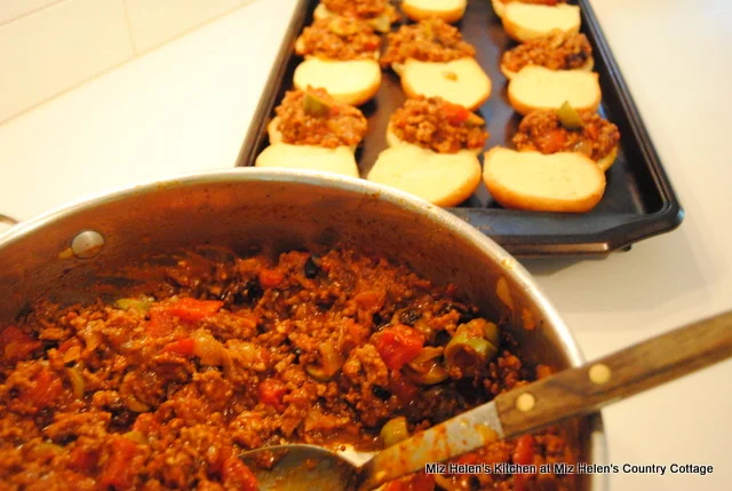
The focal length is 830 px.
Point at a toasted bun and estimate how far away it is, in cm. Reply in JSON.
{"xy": [543, 180], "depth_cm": 58.4}
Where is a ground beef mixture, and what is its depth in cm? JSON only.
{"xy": [565, 139], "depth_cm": 63.0}
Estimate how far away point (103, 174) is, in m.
0.62
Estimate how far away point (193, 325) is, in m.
0.46
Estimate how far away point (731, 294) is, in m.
0.54
